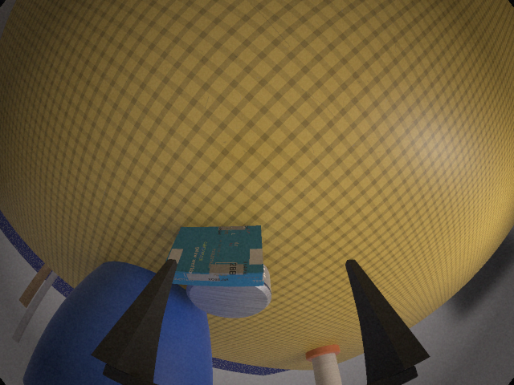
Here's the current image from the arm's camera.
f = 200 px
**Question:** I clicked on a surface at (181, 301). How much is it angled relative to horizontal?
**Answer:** 76°

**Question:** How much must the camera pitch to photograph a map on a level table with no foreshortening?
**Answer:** 28°

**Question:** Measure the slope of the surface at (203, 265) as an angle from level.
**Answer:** 90°

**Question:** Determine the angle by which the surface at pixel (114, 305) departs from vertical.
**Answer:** 7°

